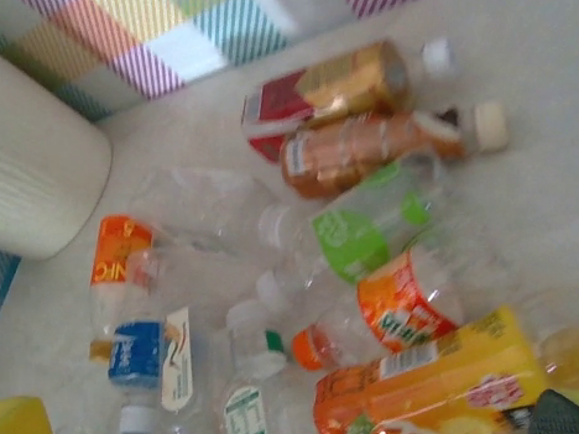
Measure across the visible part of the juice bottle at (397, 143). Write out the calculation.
Real span ≈ 16.2 cm
Endpoints: (282, 172), (504, 117)
Span in pixels = √((504 - 282)² + (172 - 117)²) = 229 px
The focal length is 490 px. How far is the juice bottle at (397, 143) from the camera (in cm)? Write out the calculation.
Distance = focal length × real span / span in pixels = 490 × 16.2 / 229 = 34.7 cm
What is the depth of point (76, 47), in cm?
64.2
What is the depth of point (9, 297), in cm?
72.1
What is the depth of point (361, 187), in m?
0.335
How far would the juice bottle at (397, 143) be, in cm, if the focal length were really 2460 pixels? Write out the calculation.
Distance = focal length × real span / span in pixels = 2460 × 16.2 / 229 = 174.0 cm
